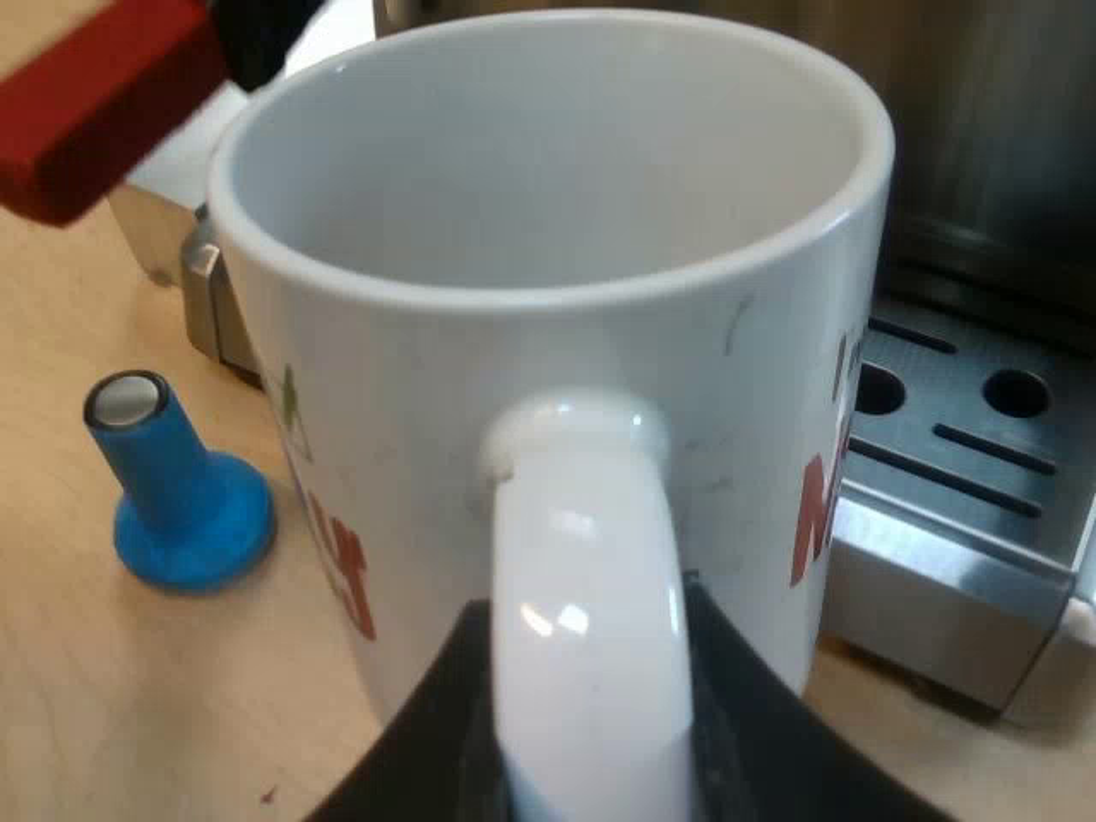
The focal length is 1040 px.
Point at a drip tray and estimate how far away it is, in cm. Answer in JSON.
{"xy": [964, 506], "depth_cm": 28.3}
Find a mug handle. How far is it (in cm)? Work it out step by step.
Position in the image: (591, 684)
Edges: (492, 610), (682, 603)
Span in the image = sqrt((682 - 492)^2 + (610 - 603)^2) = 190 px
Real span: about 1.6 cm
Distance from the camera = focal length * real span / span in the image = 1040 * 1.6 / 190 = 8.8 cm
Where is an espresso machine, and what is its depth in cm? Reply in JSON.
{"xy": [964, 564], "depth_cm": 27.5}
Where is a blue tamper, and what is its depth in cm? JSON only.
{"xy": [196, 509], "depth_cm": 32.7}
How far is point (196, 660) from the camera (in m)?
0.326
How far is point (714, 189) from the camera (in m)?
0.156
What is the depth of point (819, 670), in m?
0.317
